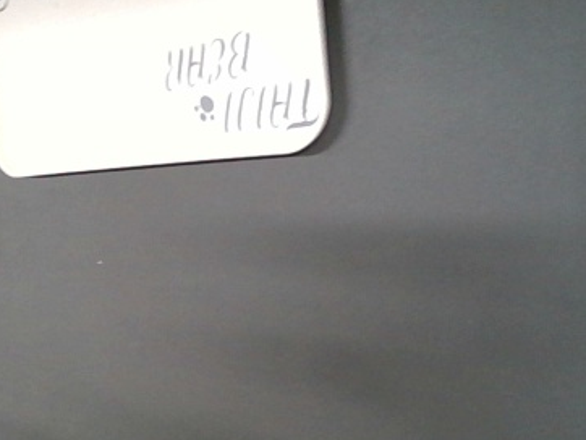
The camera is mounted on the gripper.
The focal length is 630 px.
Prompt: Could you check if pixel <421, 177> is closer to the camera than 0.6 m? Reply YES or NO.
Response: YES.

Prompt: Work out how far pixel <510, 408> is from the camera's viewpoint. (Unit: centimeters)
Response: 38.9

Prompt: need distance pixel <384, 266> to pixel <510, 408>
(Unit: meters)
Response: 0.116

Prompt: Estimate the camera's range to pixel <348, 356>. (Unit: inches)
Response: 17.5

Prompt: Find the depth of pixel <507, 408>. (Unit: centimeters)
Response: 39.0

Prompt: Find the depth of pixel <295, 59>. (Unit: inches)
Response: 16.7

